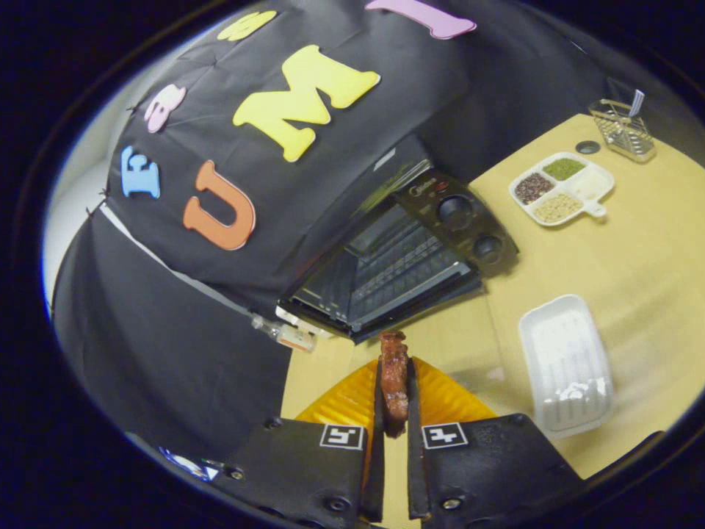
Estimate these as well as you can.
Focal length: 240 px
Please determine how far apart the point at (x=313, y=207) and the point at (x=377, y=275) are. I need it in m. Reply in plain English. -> The point at (x=377, y=275) lies at a distance from the point at (x=313, y=207) of about 0.337 m.
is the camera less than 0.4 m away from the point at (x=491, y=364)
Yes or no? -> Yes
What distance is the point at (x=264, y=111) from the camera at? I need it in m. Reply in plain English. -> The camera is separated from the point at (x=264, y=111) by 0.491 m.
